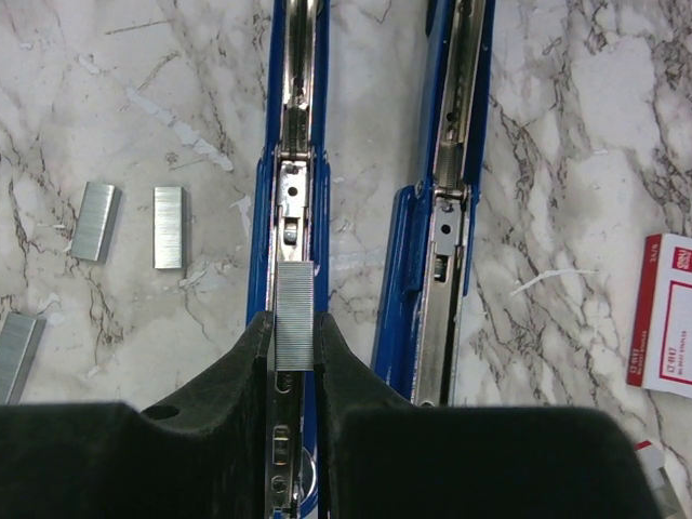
(1) camera to the spot at pixel (563,338) distance pls
Reply in plain English.
Solution: The spot at pixel (563,338) appears at a camera distance of 21.4 cm.
(2) What's the depth of the spot at pixel (124,373) in this frame? Reply in plain English.
Solution: The spot at pixel (124,373) has a depth from the camera of 19.1 cm.
(3) I need to know which is nearer the camera, the spot at pixel (55,92) or the spot at pixel (69,457). Reply in plain English.
Solution: Depth-wise, of the spot at pixel (55,92) and the spot at pixel (69,457), the nearer is the spot at pixel (69,457).
(4) Is the spot at pixel (437,397) further back in the scene than the spot at pixel (284,265)?
Solution: Yes.
(5) Find the distance between the spot at pixel (40,285) and the camera. Reply in plain English.
Solution: Along the camera's viewing axis, the spot at pixel (40,285) is 19.2 cm out.
(6) Distance from the spot at pixel (40,285) to the spot at pixel (69,457)? Reply in plain English.
Solution: The segment joining the spot at pixel (69,457) and the spot at pixel (40,285) has a length of 19.6 cm.
(7) Using depth, how far is the spot at pixel (55,92) from the spot at pixel (124,373)? Reply in plain English.
Solution: As the crow flies, the spot at pixel (55,92) to the spot at pixel (124,373) is 12.9 cm.
(8) Distance between the spot at pixel (563,338) and the spot at pixel (437,397) please
Reply in plain English.
Solution: Between the spot at pixel (563,338) and the spot at pixel (437,397), the distance is 7.3 cm.
